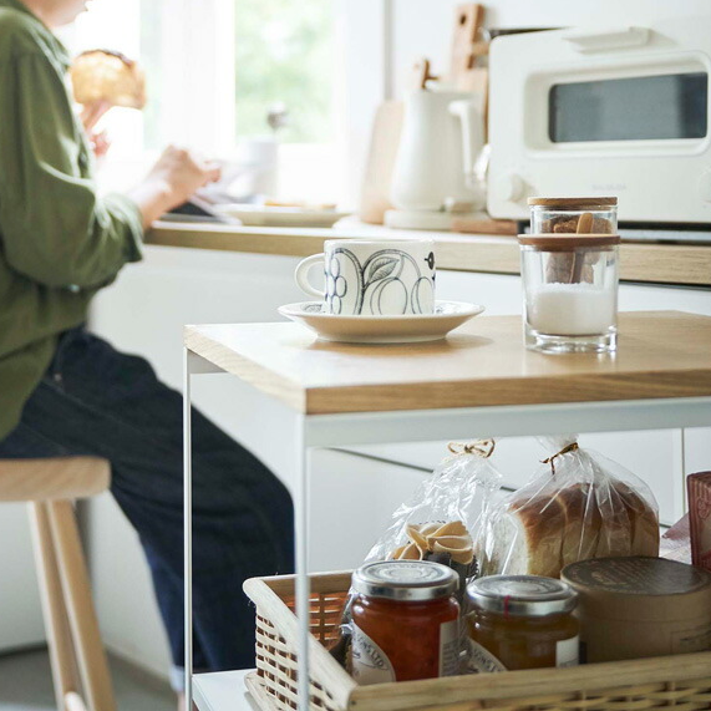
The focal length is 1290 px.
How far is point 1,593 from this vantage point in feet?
9.07

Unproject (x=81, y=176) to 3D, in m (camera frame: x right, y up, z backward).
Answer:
(-0.39, 0.25, -1.81)

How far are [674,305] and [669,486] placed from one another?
0.20 m

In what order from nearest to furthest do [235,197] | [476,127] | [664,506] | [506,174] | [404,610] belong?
1. [404,610]
2. [664,506]
3. [506,174]
4. [476,127]
5. [235,197]

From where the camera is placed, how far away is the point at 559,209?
89cm

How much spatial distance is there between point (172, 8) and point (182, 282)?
3.44 ft

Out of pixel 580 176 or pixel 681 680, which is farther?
pixel 580 176

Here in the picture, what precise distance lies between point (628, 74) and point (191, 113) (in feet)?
5.85

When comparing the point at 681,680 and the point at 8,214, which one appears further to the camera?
the point at 8,214

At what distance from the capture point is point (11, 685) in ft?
8.60

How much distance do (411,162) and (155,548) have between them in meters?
0.71

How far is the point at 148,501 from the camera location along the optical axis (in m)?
1.85

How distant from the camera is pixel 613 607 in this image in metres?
0.84

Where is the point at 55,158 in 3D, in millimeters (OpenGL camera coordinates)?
(-393, 258, -1670)

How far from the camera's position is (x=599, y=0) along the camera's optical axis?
2007 millimetres

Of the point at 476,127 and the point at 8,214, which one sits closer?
the point at 8,214

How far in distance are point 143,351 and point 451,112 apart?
0.84 meters

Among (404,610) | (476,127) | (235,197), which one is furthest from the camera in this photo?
(235,197)

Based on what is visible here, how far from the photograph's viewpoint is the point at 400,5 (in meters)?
2.42

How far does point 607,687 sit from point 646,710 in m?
0.03

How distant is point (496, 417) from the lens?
73 centimetres

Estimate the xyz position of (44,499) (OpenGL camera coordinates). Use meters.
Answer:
(-0.43, -0.20, -1.79)

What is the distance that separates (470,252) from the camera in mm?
1566
